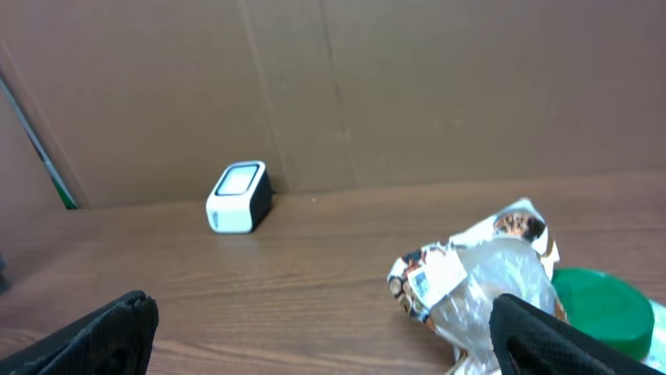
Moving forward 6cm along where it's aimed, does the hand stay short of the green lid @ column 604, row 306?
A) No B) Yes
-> B
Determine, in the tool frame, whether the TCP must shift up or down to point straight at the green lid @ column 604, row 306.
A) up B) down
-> B
